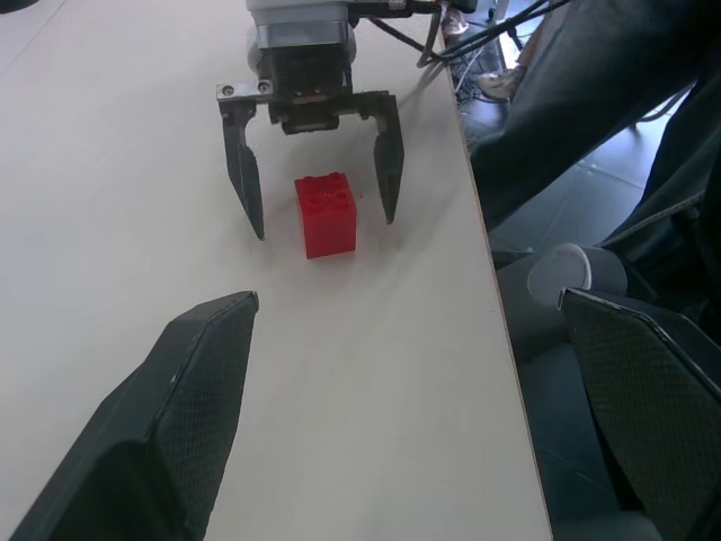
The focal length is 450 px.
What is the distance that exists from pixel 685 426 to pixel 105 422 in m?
0.08

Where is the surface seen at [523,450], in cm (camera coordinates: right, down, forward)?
(7.4, 8.1, 20.1)

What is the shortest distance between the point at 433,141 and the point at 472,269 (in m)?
0.11

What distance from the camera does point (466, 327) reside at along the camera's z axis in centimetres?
23.5

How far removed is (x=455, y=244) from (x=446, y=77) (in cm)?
17.5

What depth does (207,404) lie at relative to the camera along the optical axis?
70mm

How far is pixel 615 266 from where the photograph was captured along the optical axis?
0.41m

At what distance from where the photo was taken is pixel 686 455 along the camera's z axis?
0.06m

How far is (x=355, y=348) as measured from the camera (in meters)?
0.23

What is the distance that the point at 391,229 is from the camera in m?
0.27

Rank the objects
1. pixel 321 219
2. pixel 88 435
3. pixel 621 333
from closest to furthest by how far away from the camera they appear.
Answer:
pixel 88 435, pixel 621 333, pixel 321 219

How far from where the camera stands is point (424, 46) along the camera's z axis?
388 mm

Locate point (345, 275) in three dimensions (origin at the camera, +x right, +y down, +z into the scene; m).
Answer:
(-0.009, 0.002, 0.253)

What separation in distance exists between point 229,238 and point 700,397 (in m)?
0.25

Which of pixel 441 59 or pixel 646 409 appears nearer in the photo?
pixel 646 409

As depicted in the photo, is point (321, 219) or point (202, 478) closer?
point (202, 478)

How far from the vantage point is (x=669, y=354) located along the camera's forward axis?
68mm

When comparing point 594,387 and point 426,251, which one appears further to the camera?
point 426,251

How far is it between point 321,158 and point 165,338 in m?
0.25

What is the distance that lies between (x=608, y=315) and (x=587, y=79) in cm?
63.8

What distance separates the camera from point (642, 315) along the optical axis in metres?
0.08

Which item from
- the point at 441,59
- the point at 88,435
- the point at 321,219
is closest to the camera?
the point at 88,435

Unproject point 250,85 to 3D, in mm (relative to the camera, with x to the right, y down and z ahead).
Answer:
(-57, -97, 228)
